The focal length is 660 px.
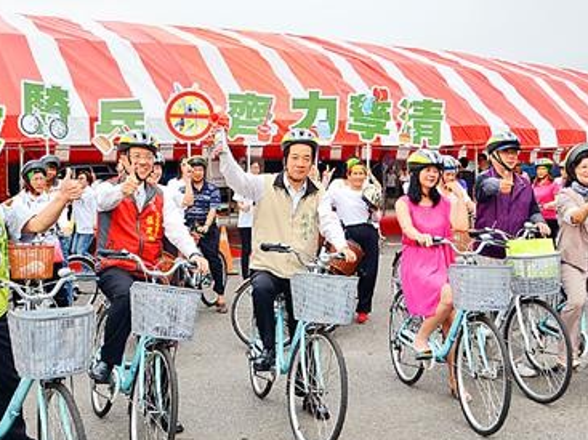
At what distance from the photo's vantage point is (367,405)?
5244 millimetres

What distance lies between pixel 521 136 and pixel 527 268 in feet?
49.5

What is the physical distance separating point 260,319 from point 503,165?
2.55 m

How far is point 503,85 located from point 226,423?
1847cm

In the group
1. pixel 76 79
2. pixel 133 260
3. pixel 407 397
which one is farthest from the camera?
pixel 76 79

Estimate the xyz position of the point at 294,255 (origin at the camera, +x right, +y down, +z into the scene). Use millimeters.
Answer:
(-3, 256, 4857)

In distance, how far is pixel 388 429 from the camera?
4770 mm

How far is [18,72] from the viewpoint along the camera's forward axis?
13.5m

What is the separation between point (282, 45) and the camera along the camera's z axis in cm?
1856

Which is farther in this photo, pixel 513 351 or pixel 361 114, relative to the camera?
pixel 361 114

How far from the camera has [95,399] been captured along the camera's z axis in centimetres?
494

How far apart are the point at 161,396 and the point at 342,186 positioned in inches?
195

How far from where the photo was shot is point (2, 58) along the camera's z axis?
44.7 feet

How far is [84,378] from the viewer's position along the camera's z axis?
5.77 metres

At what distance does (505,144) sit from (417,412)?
92.4 inches

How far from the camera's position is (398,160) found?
20844 mm

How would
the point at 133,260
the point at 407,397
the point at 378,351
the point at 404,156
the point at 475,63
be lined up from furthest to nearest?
the point at 475,63
the point at 404,156
the point at 378,351
the point at 407,397
the point at 133,260

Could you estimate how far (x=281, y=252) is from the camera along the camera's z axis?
469 cm

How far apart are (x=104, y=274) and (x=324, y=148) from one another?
12.4 m

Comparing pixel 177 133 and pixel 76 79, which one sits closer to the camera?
pixel 177 133

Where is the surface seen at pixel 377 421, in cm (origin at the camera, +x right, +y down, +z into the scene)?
(60, 146, 492)

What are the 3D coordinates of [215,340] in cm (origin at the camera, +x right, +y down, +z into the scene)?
(-87, 132, 727)

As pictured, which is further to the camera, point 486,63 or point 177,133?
point 486,63
